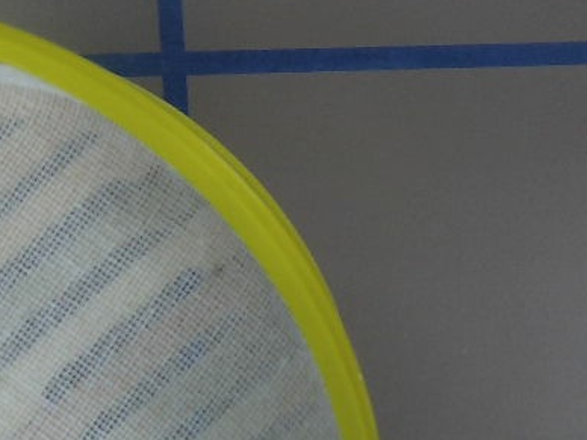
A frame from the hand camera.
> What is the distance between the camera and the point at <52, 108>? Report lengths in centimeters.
16.1 cm
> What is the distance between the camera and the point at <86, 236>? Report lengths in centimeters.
16.6 cm
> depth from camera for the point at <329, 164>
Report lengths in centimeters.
29.9 cm
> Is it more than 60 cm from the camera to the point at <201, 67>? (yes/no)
no
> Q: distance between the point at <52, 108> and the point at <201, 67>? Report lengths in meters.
0.142 m
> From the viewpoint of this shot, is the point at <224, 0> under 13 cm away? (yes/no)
no
